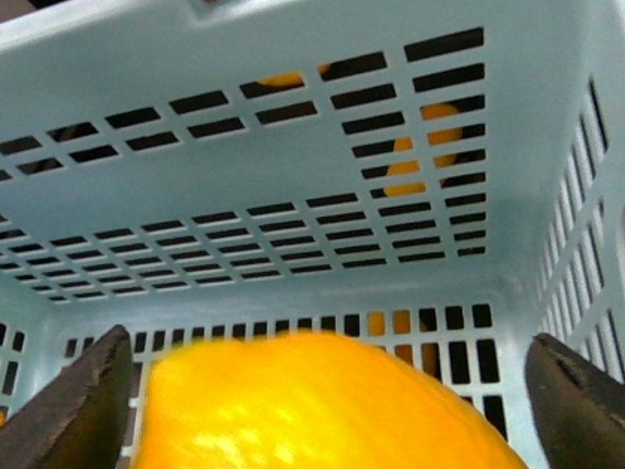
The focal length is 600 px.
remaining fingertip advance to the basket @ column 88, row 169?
16.2 centimeters
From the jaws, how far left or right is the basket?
left 9.2 centimeters
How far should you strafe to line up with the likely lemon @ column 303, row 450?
left 0.4 centimeters
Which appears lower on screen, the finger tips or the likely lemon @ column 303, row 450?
the likely lemon @ column 303, row 450
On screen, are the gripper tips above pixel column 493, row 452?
yes
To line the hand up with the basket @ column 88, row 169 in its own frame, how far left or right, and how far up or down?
left 9.2 centimeters, then down 4.3 centimeters
